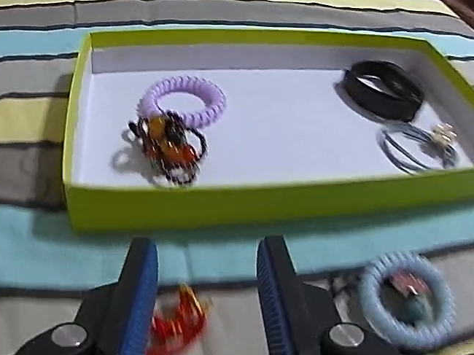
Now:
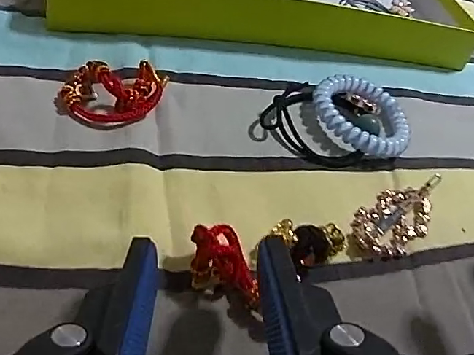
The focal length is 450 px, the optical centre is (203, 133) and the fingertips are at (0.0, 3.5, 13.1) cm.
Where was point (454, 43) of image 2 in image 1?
out of view
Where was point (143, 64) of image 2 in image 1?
[182, 290]
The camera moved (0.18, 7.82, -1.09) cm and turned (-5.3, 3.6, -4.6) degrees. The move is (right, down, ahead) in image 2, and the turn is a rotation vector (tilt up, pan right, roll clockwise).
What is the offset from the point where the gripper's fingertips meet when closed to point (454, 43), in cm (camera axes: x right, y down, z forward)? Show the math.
Same point in image 1: out of view, so can't triangulate
Estimated depth ≈ 26.0 cm
Right of the camera ≈ 16.6 cm
Down from the camera ≈ -6.0 cm
Offset = (right, down, depth) - fingertips = (16.6, -6.0, 26.0) - (0.0, 3.5, 13.1) = (16.6, -9.5, 12.9) cm
Between the fingers? no
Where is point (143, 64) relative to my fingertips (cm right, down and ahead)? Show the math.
Same point in image 1: (182, 290)
Lens distortion: small
Corrected for the turn = (182, 290) rotated by (5.3, -3.6, 4.6) degrees = (144, 242)
Disparity in y = 242 - 64 = 178 px
Pixels from centre = 242 - 133 = 109 px
Depth = (focal length * move down - pixels from centre * move ahead) / disparity = (450 * 7.82 - 109 * (-1.09)) / 178 = (3519 - (-118.81)) / 178 = 3637.81 / 178 = 20.4 cm
Right of the camera = (x - centre x) * depth / focal length = (143 - 203) * 20.4 / 450 = -2.7 cm
Down from the camera = (y - centre y) * depth / focal length = (64 - 133) * 20.4 / 450 = -3.1 cm
Offset = (right, down, depth) - fingertips = (-2.7, -3.1, 20.4) - (0.0, 3.5, 13.1) = (-2.7, -6.6, 7.3) cm
Between the fingers? no
